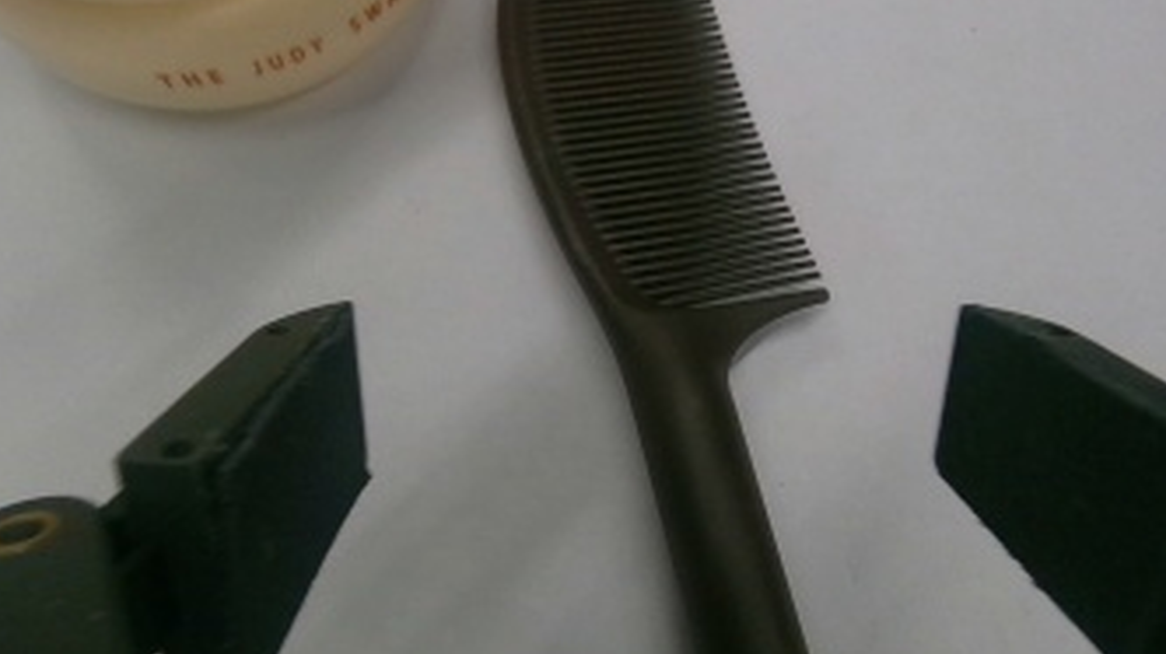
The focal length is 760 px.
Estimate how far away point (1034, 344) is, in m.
0.086
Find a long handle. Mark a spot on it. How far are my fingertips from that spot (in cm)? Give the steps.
Where the fingertips would meet: at (643, 379), depth: about 11.2 cm
Long handle: at (730, 508), depth: about 13.6 cm
Forward = object depth - fingertip depth = 13.6 - 11.2 = 2.4 cm
Right of the fingertips: about 1.8 cm
Down from the fingertips: about 2.5 cm
Distance = sqrt(forward^2 + right^2 + down^2) = sqrt(2.4^2 + 1.8^2 + 2.5^2) = 3.9 cm
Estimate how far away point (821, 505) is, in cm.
14.7
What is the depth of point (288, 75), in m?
0.148
